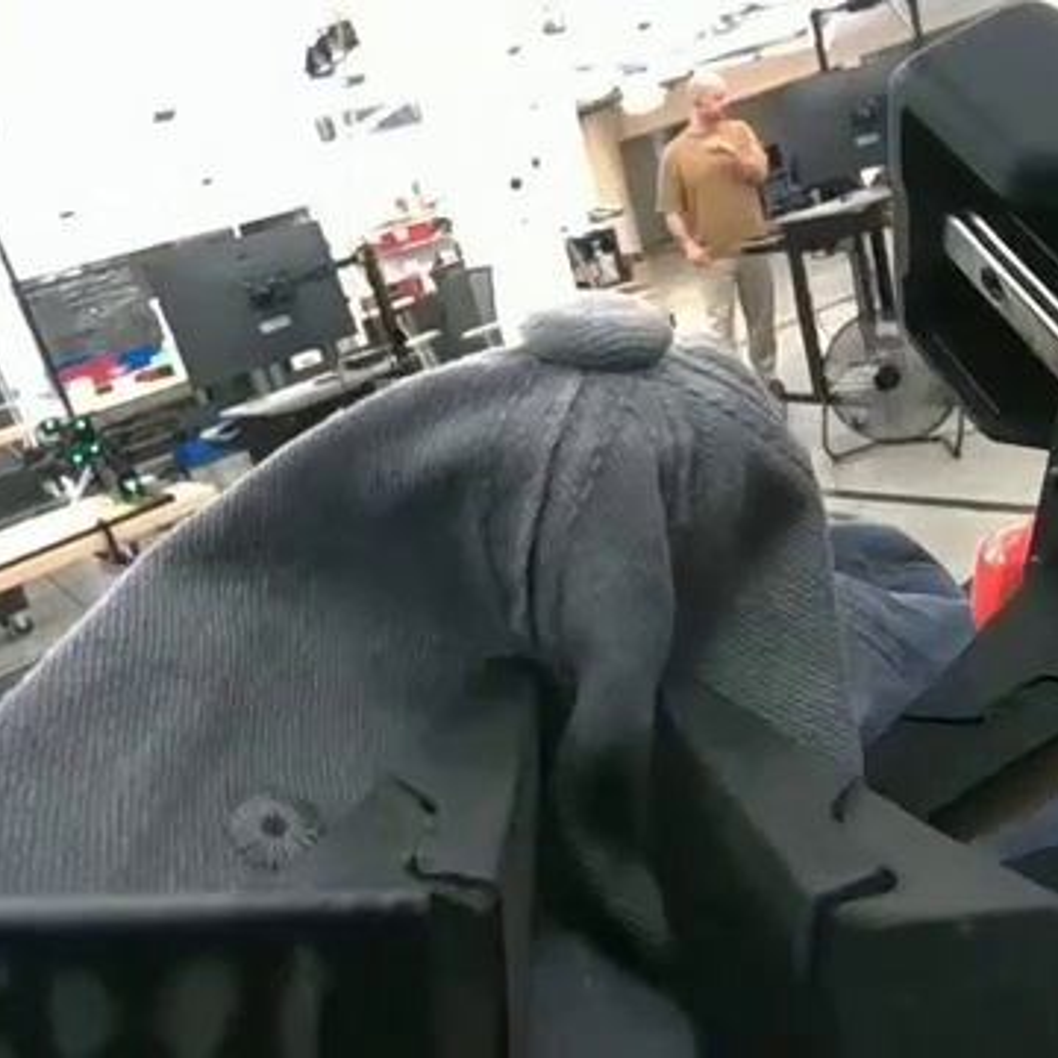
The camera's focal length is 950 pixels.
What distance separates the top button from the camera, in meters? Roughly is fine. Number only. 0.10
